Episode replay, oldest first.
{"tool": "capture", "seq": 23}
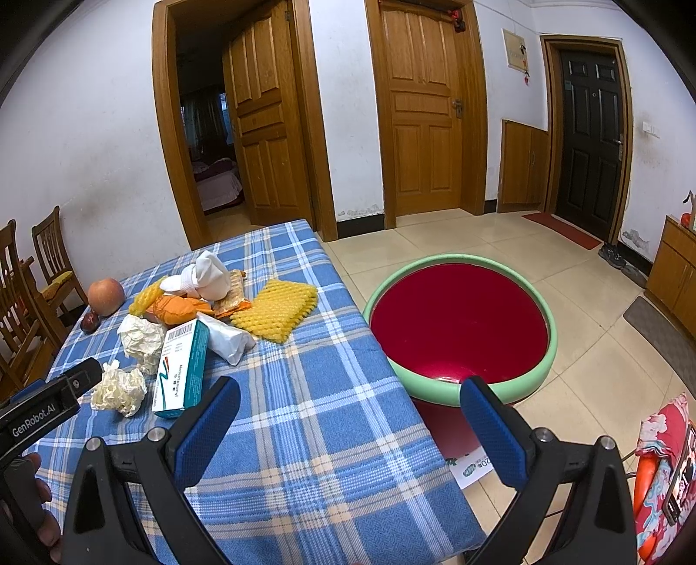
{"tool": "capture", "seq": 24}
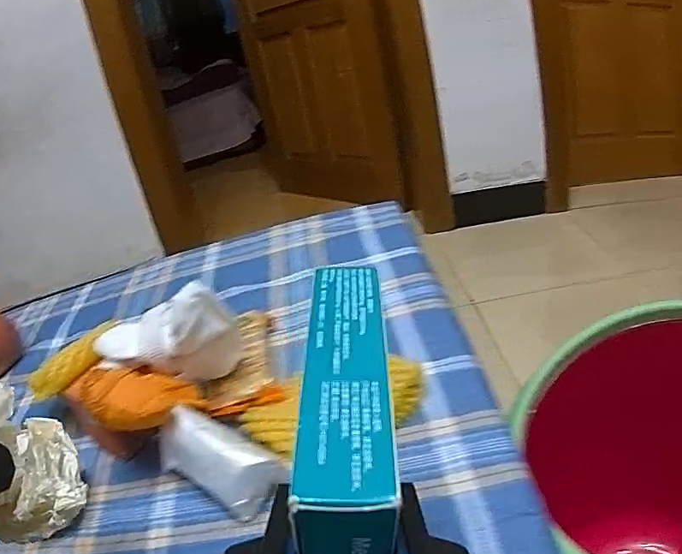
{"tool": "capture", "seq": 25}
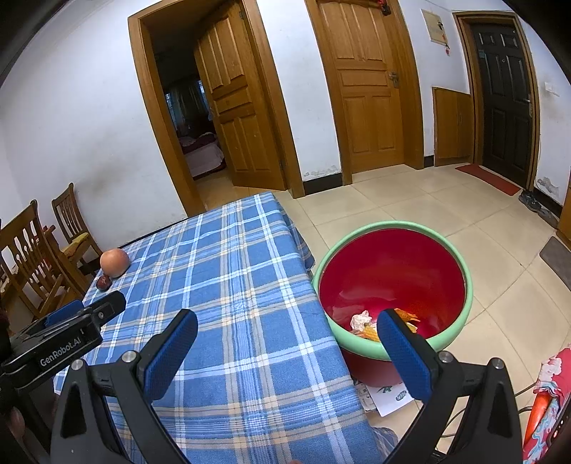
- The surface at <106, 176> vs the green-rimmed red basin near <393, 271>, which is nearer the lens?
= green-rimmed red basin near <393, 271>
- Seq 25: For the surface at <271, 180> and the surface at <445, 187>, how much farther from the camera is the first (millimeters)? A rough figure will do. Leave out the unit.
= 535
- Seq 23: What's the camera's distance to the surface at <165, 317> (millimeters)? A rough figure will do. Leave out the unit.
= 222
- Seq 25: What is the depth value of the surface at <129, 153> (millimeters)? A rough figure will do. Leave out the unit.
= 1256
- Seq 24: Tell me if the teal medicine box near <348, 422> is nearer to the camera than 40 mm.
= no
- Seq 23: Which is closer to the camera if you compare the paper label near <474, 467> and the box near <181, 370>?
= box
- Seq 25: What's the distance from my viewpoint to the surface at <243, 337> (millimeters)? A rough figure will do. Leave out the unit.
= 237
